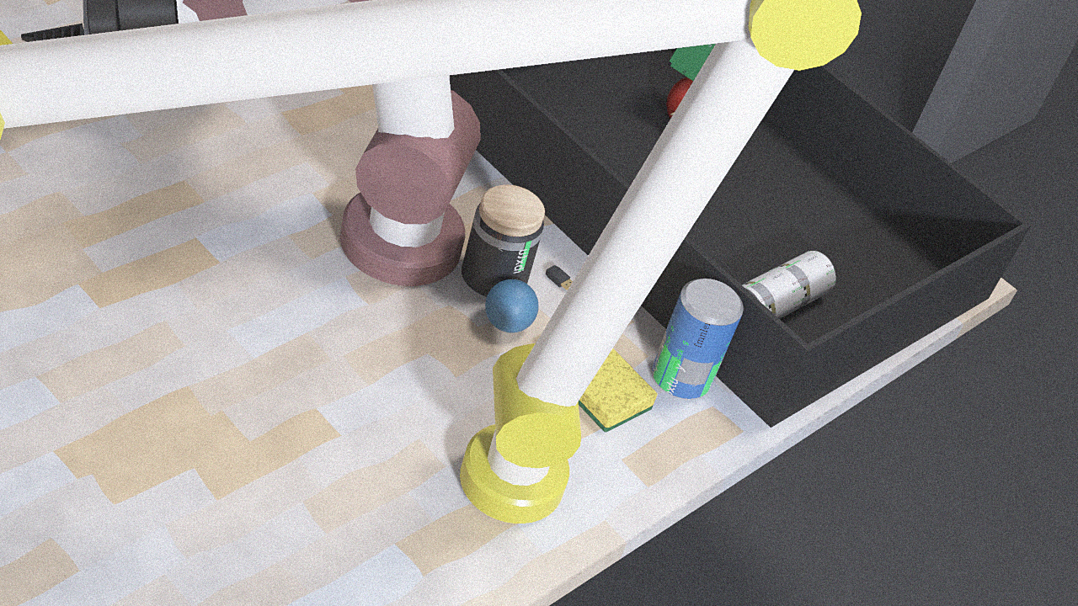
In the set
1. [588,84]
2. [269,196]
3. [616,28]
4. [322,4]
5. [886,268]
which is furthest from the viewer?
[588,84]

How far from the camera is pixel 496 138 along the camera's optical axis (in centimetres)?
184.3

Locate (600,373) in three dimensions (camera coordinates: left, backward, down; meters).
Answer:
(-0.064, -1.627, 0.073)

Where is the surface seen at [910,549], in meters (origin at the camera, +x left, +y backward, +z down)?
(-0.577, -2.437, 0.382)

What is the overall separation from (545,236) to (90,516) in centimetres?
62.7

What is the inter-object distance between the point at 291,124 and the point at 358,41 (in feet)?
2.41

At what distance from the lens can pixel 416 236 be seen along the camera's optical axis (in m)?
1.68

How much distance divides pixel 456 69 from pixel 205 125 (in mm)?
741

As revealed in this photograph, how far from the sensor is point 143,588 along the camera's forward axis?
1361 mm

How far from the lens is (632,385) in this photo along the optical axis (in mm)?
1624

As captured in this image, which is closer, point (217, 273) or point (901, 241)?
point (217, 273)

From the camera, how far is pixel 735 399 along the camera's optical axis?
1678 millimetres

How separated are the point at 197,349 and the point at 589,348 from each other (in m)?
0.44

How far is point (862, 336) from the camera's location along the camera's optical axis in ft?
5.46

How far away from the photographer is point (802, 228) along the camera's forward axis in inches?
74.97

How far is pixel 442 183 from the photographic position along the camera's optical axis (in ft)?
5.22

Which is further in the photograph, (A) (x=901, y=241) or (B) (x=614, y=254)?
(A) (x=901, y=241)
